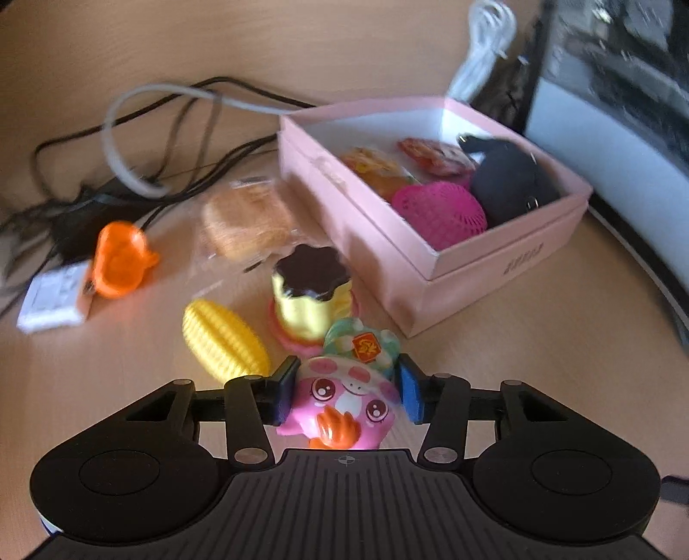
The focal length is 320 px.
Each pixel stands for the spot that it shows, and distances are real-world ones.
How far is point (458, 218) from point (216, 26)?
0.272 m

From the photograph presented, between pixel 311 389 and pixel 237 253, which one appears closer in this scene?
pixel 311 389

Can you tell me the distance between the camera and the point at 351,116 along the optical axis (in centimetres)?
27.5

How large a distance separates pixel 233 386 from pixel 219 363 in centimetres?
6.6

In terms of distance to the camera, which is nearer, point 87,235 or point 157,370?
point 157,370

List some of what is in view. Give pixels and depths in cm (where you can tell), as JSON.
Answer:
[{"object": "pink mesh ball", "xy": [439, 213]}, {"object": "dark pouch", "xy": [508, 181], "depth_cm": 21.0}, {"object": "bagged bun", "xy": [248, 222], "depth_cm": 20.6}, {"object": "white adapter", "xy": [54, 297]}, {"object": "orange toy", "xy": [121, 259], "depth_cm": 19.6}, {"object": "yellow pudding toy", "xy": [308, 297], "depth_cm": 15.9}]

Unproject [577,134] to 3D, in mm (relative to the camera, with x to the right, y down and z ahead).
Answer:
(250, -165, 255)

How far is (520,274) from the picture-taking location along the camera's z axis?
0.758 ft

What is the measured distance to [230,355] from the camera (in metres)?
0.153

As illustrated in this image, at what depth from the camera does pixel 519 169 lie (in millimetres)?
205

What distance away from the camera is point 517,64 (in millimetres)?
300

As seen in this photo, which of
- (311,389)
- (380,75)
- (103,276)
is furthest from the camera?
(380,75)

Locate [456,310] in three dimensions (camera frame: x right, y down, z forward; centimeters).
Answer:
(7.2, 1.5, 20.2)

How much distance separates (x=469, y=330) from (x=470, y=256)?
0.058m

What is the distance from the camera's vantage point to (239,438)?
68 mm

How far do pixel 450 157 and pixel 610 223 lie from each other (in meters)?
0.188

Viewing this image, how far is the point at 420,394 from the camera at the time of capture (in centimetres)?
10.4

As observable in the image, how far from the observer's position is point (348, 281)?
0.547 feet
